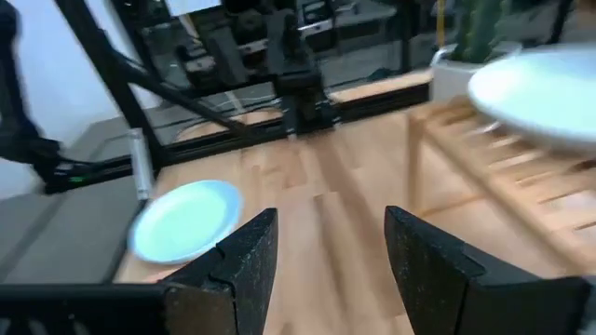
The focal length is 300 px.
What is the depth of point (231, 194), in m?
0.552
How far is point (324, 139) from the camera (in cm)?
67.0
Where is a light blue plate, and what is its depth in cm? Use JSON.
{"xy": [189, 219], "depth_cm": 53.7}
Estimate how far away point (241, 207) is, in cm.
53.8
